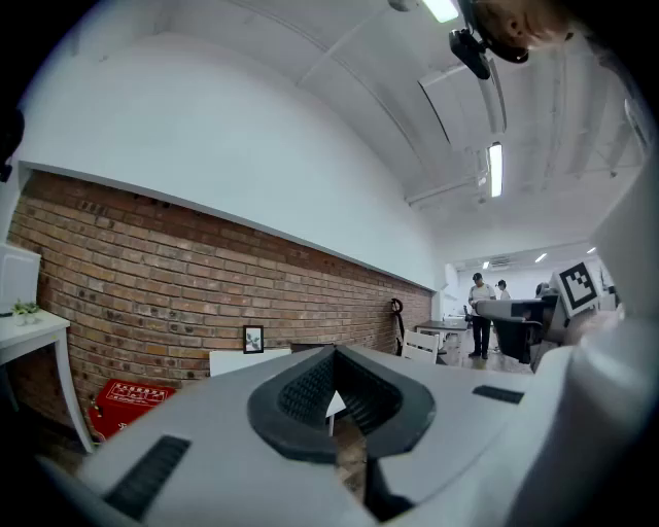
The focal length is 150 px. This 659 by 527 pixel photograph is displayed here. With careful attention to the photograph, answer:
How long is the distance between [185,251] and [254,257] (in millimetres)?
371

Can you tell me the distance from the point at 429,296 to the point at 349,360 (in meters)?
3.678

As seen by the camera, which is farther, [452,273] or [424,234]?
[452,273]

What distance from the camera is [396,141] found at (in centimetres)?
168.1

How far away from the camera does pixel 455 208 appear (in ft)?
9.388

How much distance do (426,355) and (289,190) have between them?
151.4 centimetres

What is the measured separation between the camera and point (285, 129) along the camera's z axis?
0.912m

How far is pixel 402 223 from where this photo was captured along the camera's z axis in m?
2.019

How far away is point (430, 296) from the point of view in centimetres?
306.6

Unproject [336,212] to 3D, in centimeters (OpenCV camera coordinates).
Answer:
(4.2, -40.2, 114.9)

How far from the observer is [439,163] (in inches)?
75.05

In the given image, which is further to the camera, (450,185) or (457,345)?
(457,345)

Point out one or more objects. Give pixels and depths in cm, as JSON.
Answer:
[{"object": "table", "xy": [235, 361], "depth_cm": 57.6}]

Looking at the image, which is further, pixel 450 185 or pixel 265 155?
pixel 450 185

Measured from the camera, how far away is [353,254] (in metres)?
1.221

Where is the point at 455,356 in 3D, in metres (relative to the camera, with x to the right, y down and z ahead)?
(2.458, 1.809, 2.300)

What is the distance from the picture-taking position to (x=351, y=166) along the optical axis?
139.9 centimetres

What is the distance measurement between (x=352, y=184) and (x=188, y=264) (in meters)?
1.390
